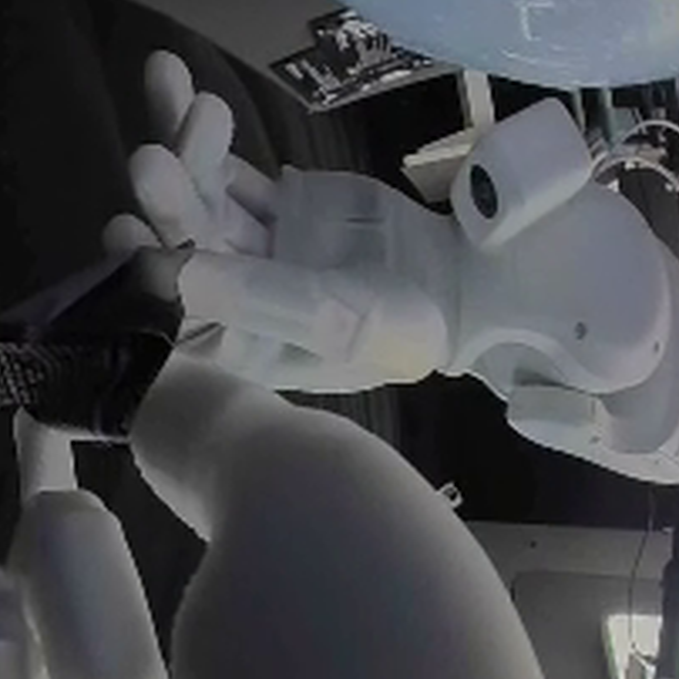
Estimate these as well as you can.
Operator: Give the depth of pixel (x=21, y=220) relative to the camera. (in mm) Leave out the unit.
Robot: 518
Operator: Give the depth of pixel (x=546, y=579) relative to the camera. (in mm) Leave out the unit.
Robot: 2363
Operator: Give the depth of pixel (x=52, y=122) relative to the camera. (in mm) Leave out the unit.
Robot: 590
Operator: Give the depth of pixel (x=442, y=394) relative to the camera. (in mm) Leave out the unit.
Robot: 3046
Operator: Give the depth of pixel (x=502, y=515) relative to the camera. (in mm) Leave out the unit.
Robot: 3032
